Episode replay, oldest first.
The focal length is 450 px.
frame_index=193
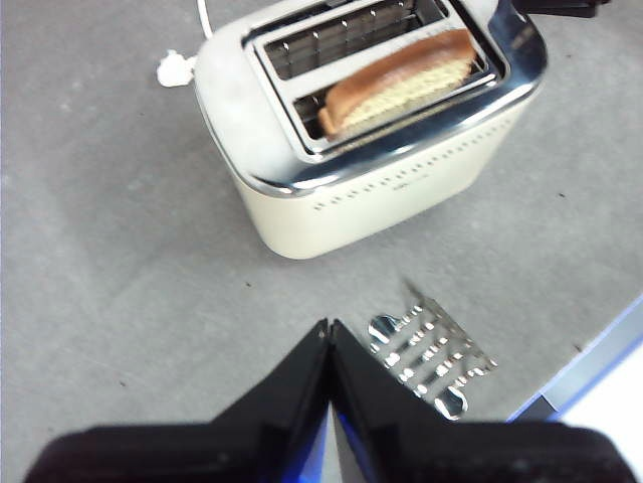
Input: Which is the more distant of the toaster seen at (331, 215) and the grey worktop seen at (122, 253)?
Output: the grey worktop
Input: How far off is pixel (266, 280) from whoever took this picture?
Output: about 46.9cm
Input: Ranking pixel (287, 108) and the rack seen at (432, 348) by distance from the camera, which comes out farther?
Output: the rack seen at (432, 348)
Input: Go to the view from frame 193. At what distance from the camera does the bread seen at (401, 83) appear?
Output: about 28.1cm
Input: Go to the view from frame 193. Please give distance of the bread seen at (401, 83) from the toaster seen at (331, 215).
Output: about 12.0cm
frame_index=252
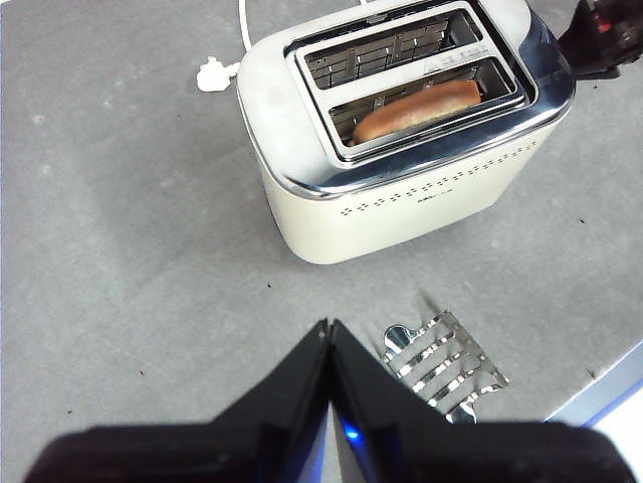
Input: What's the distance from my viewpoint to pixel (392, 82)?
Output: about 34.7cm
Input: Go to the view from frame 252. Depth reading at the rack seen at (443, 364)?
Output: about 45.3cm
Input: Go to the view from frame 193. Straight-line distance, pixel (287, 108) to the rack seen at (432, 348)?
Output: about 27.0cm
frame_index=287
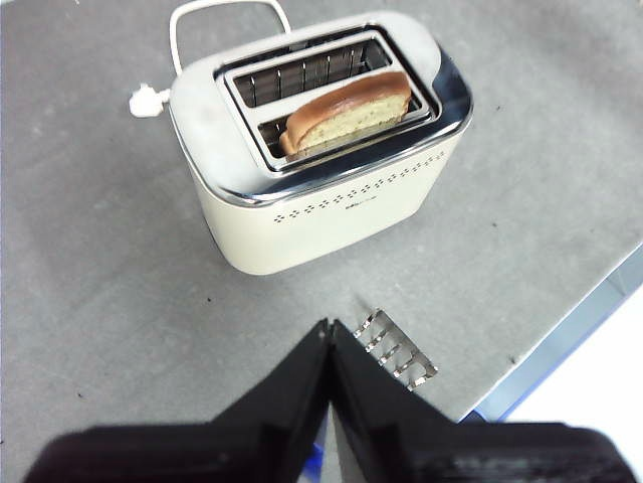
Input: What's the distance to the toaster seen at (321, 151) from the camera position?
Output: about 35.8cm
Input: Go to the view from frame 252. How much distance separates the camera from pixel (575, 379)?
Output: about 44.9cm
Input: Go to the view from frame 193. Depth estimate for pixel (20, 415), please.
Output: about 42.6cm
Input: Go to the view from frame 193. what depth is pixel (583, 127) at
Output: about 52.7cm
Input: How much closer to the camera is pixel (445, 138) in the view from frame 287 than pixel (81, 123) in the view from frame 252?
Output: 16.2cm
